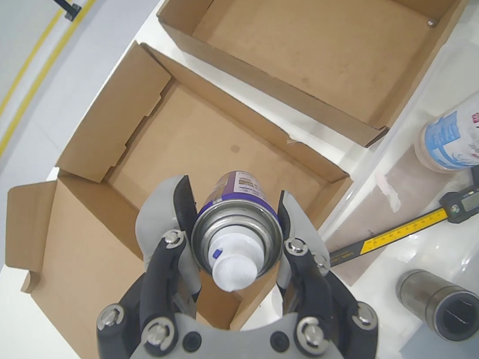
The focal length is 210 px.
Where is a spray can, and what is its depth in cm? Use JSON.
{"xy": [237, 235], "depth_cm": 9.3}
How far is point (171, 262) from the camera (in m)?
0.087
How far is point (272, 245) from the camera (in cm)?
10.3
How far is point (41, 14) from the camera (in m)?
1.394
